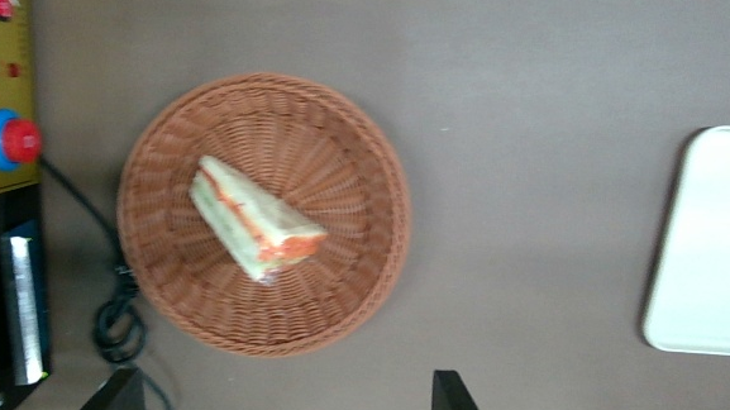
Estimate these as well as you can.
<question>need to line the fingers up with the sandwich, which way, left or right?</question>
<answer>Left</answer>
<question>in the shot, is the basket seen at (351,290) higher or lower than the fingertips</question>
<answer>Higher</answer>
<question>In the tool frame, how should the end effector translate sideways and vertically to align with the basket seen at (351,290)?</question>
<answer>Right: 1.5 inches, down: 3.4 inches</answer>
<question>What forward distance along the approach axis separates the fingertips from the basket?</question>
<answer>14.3 inches</answer>
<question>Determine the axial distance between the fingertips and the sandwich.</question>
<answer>11.2 inches</answer>
